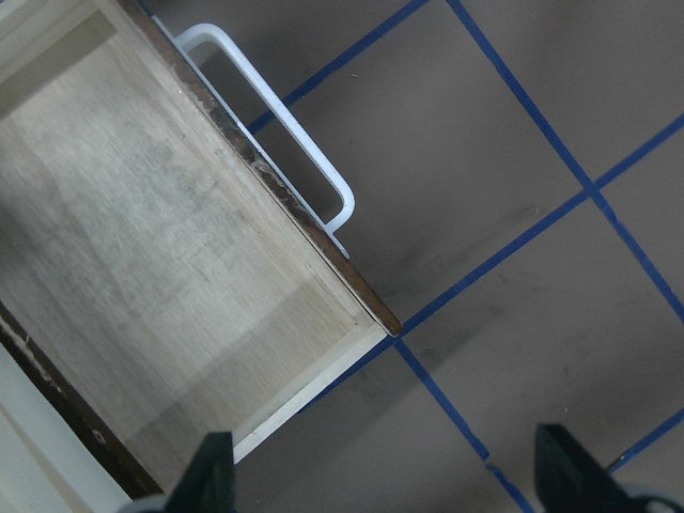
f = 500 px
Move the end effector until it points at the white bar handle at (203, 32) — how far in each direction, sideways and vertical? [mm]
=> left by 107 mm, up by 189 mm
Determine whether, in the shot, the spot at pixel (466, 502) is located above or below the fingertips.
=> below
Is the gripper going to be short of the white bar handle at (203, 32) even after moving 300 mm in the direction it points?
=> no
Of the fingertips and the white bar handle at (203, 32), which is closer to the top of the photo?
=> the white bar handle at (203, 32)
